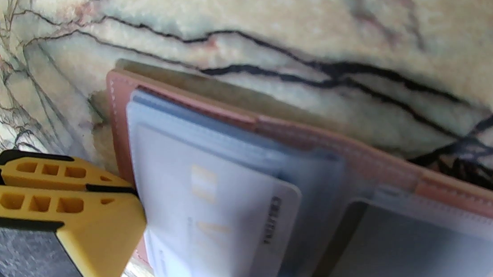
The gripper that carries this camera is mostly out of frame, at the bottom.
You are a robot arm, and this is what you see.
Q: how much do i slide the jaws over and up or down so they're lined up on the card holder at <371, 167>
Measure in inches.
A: Right: 1.0 inches / up: 1.8 inches.
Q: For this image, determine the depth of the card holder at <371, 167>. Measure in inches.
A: 2.6 inches.
